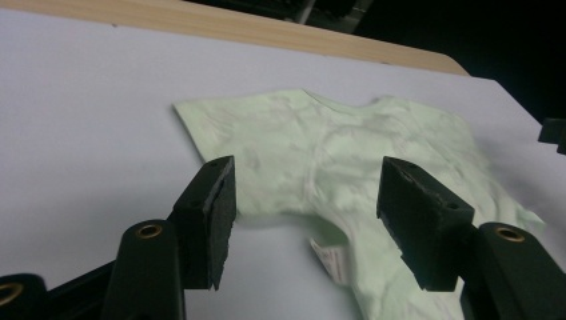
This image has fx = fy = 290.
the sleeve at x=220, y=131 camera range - 7.6 inches
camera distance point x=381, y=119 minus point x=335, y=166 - 2.6 inches
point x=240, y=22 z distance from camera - 13.0 inches
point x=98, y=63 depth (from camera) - 7.4 inches
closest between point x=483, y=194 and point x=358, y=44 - Point x=483, y=194
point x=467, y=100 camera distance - 15.9 inches
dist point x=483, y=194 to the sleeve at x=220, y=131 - 9.8 inches
